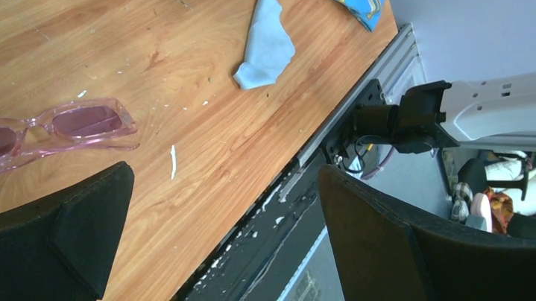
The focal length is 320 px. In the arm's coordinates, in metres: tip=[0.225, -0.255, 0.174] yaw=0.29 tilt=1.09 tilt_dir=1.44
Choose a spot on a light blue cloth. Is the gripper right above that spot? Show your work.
Light blue cloth: at (269, 53)
Where the gripper would land: (107, 155)
Offset right in the image ≈ 0.190 m
Offset up in the image ≈ 0.127 m
Image right, in the arm's axes = (cos(yaw), sin(yaw)) = (cos(0.29), sin(0.29)) = (0.958, 0.286)
Image up, in the arm's axes = (-sin(yaw), cos(yaw)) = (-0.286, 0.958)
Move = offset right × image right + offset up × image up = 0.190 × (0.958, 0.286) + 0.127 × (-0.286, 0.958) = (0.146, 0.176) m
New position = tip + move = (0.225, -0.255) + (0.146, 0.176) = (0.371, -0.079) m
Length of the move = √(0.146² + 0.176²) = 0.229 m
Lined up (within 0.02 m)? 0.229 ≥ 0.02, so no
